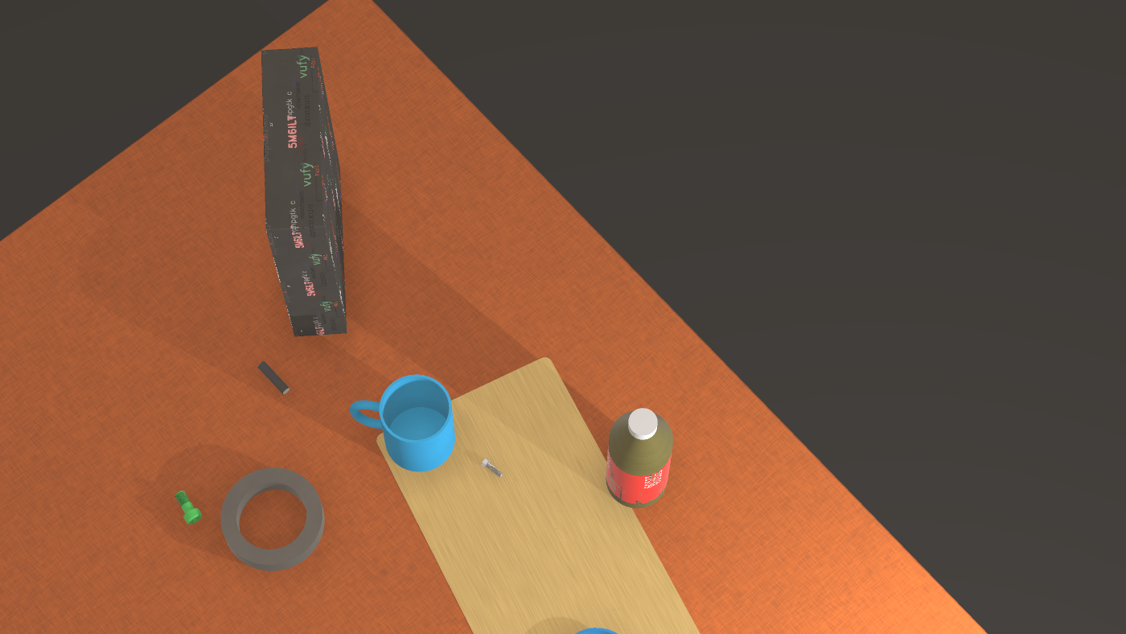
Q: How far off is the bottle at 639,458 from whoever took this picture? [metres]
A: About 2.38 metres.
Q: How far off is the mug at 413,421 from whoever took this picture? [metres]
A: About 2.54 metres.
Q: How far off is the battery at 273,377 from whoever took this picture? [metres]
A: About 2.55 metres.
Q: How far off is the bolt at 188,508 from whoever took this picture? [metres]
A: About 2.49 metres.
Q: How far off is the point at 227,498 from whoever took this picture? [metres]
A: About 2.48 metres.
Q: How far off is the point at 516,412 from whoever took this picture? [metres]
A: About 2.55 metres.
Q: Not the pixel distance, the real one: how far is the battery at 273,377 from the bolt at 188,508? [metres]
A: Just about 0.18 metres.
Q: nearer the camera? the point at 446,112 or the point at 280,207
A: The point at 280,207 is in front.
